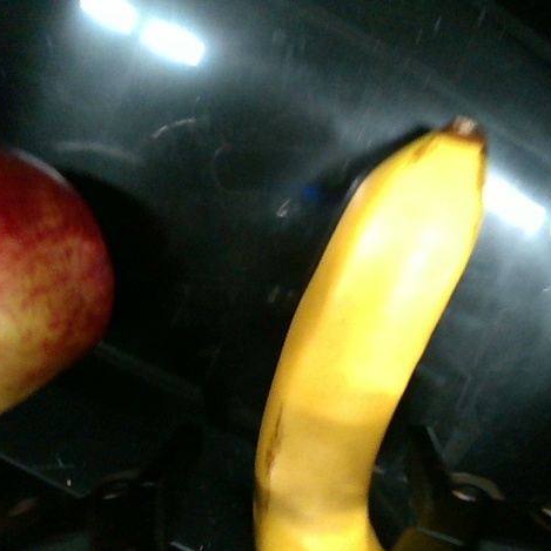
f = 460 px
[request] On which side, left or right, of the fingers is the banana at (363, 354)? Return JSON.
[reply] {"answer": "right"}
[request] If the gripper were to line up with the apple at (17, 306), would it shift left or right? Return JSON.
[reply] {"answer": "left"}
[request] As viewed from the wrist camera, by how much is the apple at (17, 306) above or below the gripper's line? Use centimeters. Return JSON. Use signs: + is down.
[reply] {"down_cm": -6.4}
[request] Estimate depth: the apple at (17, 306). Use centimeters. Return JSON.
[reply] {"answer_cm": 9.4}
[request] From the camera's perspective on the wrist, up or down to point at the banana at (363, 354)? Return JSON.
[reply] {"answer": "up"}
